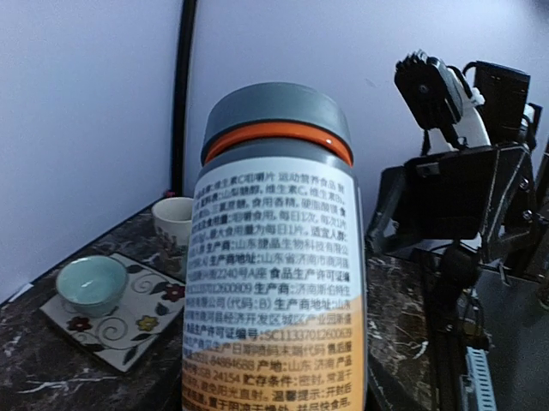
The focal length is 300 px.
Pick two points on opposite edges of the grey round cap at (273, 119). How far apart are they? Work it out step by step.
Actual size ≈ 4.2 cm
Edge pixels: (207, 126), (342, 112)
Size in pixels = √((342 − 207)² + (126 − 112)²) = 136 px
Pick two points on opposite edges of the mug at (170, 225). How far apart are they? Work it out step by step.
Actual size ≈ 13.8 cm
Edge pixels: (169, 274), (172, 198)
Size in pixels = √((172 − 169)² + (274 − 198)²) = 76 px
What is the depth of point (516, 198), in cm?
14.2
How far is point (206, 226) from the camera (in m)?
0.071
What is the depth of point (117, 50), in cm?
52.6
